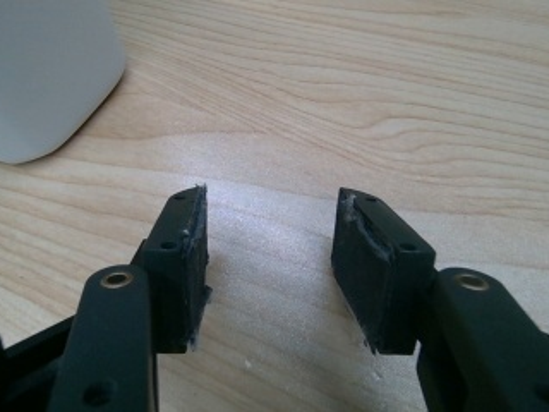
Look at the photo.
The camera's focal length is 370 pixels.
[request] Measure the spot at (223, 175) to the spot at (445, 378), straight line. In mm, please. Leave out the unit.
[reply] 86
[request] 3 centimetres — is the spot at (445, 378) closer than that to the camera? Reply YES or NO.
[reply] NO
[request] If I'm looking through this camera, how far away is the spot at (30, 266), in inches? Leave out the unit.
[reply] 4.3
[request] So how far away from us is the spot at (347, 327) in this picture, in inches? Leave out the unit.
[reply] 4.1
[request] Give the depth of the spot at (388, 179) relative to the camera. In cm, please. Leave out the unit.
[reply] 12.7
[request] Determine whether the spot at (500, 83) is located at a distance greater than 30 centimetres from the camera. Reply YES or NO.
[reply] NO
